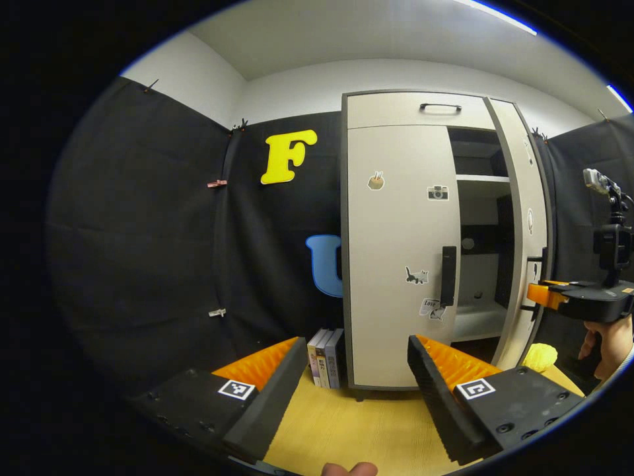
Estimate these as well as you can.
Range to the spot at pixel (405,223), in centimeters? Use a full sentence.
Seen from the camera, the spot at pixel (405,223) lies at a depth of 41.7 cm.

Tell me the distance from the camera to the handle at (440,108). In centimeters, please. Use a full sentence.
In this image, the depth of the handle at (440,108) is roughly 38.0 cm.

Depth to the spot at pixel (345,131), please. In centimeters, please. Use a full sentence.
Judging by eye, the spot at pixel (345,131) is 47.0 cm from the camera.

